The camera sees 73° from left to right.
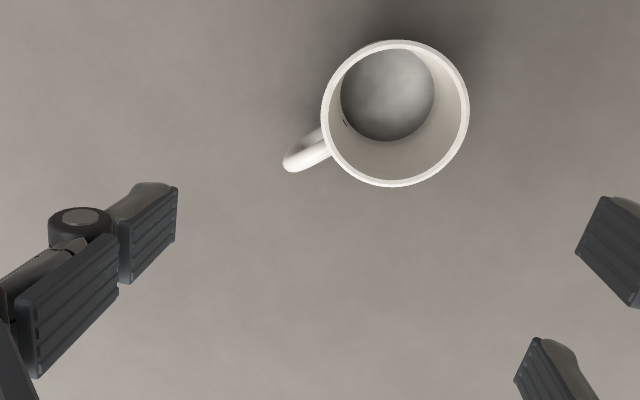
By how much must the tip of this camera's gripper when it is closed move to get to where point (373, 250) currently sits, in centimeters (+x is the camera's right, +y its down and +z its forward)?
(2.9, 2.2, 20.2)

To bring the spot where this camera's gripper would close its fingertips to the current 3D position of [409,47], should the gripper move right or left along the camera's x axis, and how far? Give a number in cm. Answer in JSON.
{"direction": "right", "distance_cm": 2.9}

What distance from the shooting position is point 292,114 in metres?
0.31

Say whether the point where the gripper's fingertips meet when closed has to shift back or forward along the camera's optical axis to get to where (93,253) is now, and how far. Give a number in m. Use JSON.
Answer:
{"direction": "back", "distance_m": 0.045}

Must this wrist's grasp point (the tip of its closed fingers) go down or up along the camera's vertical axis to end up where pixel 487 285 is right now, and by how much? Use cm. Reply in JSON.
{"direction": "down", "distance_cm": 5.1}

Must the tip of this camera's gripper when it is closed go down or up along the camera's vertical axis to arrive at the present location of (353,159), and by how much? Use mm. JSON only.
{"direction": "up", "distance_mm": 41}

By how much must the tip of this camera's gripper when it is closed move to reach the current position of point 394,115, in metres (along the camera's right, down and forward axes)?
(0.037, -0.077, 0.155)

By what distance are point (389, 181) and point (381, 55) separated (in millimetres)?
100

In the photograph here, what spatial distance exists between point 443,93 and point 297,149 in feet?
0.32

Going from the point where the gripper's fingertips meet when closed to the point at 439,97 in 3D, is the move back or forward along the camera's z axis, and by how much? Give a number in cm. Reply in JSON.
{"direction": "forward", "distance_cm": 13.0}

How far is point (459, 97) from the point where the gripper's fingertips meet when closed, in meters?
0.12

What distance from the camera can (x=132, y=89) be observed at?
1.042 feet

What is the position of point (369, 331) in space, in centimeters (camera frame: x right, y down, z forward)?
(4.3, 11.5, 37.7)

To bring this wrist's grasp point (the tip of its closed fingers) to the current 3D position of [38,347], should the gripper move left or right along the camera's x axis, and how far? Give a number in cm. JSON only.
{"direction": "left", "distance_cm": 7.1}

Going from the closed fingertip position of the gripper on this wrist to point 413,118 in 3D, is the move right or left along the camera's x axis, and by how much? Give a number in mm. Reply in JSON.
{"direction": "right", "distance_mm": 51}

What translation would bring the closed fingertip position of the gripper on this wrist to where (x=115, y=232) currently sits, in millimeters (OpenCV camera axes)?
(-70, -9, -29)

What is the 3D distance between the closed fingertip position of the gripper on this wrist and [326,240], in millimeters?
203

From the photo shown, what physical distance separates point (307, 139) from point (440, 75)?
9.3 centimetres

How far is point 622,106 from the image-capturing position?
0.29 meters

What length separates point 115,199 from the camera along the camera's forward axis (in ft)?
1.16
